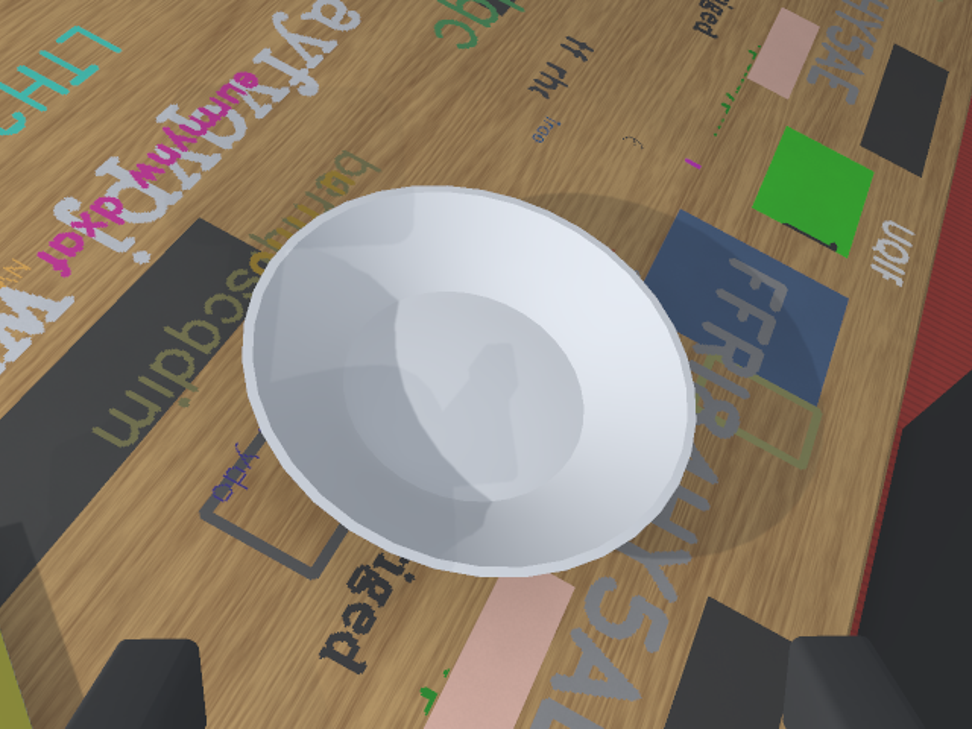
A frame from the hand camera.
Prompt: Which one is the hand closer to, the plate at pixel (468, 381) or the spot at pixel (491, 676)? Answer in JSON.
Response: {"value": "spot at pixel (491, 676)"}

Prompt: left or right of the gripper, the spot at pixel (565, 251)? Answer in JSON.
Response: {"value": "right"}

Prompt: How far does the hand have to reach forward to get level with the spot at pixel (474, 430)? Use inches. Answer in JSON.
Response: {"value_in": 7.9}

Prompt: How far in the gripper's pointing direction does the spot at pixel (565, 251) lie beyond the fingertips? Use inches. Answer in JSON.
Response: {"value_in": 9.9}

